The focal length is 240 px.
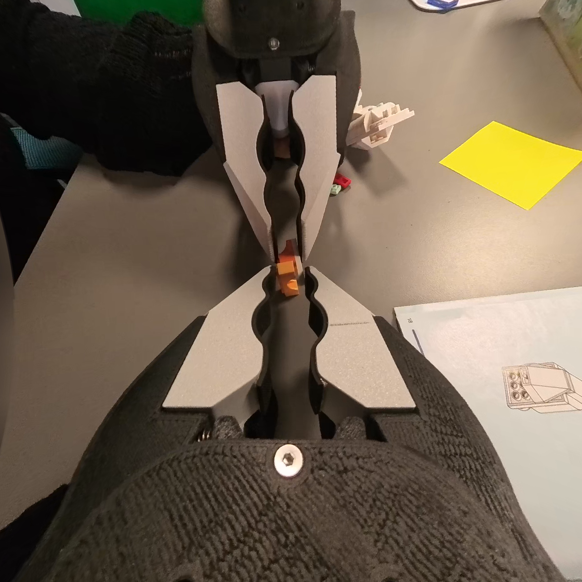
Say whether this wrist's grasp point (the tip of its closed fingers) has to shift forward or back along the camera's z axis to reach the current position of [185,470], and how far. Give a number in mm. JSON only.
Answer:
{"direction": "back", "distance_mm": 105}

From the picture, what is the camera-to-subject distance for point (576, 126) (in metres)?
0.214

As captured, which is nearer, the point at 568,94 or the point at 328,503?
the point at 328,503

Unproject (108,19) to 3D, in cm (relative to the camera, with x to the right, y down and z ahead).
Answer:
(-19.8, -29.6, 26.6)

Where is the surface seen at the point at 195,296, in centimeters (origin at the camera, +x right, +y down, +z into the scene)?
(-7.1, 0.4, 18.0)

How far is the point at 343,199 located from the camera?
20.6cm

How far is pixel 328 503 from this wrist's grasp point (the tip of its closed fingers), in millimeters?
121

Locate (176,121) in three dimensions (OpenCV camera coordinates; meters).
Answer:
(-0.102, -0.151, 0.218)

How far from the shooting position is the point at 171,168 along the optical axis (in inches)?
9.22

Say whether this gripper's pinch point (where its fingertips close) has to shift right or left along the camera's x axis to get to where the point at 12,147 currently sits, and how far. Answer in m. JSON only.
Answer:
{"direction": "left", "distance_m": 0.256}

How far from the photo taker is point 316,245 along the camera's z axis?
0.189 m

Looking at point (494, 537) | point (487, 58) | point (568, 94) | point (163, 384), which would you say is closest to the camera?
point (494, 537)

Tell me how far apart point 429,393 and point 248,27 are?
0.613 feet

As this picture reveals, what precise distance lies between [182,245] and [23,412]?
5.82 inches

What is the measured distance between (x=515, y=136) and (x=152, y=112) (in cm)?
32.0

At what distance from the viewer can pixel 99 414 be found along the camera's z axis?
5.93 inches

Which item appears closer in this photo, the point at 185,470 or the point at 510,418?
the point at 185,470

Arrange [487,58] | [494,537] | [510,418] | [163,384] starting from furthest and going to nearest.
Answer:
[487,58] → [510,418] → [163,384] → [494,537]

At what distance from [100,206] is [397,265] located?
0.890 ft

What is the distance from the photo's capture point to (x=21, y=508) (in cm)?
13.3

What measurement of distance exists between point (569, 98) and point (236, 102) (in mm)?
318

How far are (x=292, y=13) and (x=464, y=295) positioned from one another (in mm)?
188

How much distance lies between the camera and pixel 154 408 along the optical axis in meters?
0.064

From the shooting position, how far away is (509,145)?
0.213m

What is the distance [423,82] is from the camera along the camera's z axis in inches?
10.46

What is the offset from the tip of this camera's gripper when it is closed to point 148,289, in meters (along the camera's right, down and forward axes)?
(-0.109, 0.012, 0.034)
